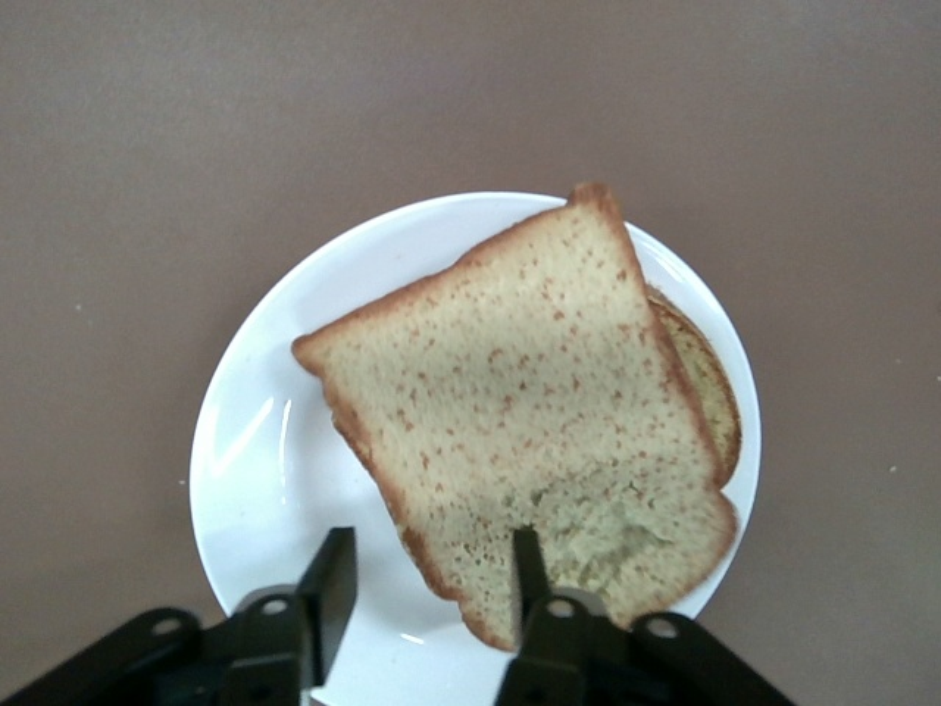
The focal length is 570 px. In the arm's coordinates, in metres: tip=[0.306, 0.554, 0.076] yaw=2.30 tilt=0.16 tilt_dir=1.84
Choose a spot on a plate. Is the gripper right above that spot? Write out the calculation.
Plate: at (265, 441)
Spot straight below the gripper: (429, 523)
Gap right in the picture ≈ -0.057 m
Gap up in the picture ≈ 0.020 m
Picture right, in the arm's axes = (cos(yaw), sin(yaw)) = (cos(2.30), sin(2.30)) = (-0.666, 0.746)
Picture up, in the arm's axes = (-sin(yaw), cos(yaw)) = (-0.746, -0.666)
Move = gap right × picture right + gap up × picture up = -0.057 × (-0.666, 0.746) + 0.020 × (-0.746, -0.666) = (0.023, -0.056) m
Goal = tip + move = (0.306, 0.554) + (0.023, -0.056) = (0.329, 0.498) m
Length of the move = √(0.023² + (-0.056)²) = 0.061 m
Lined up (within 0.02 m)? 0.061 ≥ 0.02, so no
